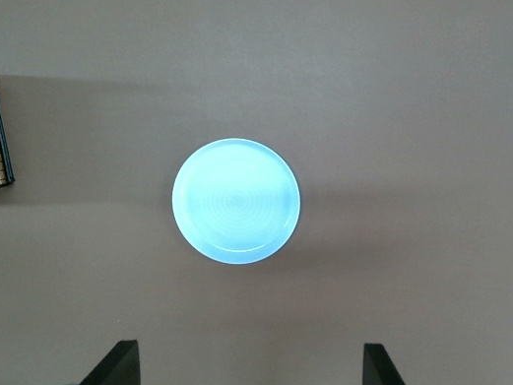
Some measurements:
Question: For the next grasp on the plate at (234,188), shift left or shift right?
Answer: Left, no doubt.

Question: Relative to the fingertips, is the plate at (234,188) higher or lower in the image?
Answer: The plate at (234,188) is higher in the image.

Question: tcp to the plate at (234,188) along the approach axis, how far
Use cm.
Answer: 40.8 cm from the fingertips.

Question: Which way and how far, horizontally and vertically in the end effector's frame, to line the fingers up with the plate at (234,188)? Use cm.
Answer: Shift 5.2 cm to the left and 5.1 cm up.

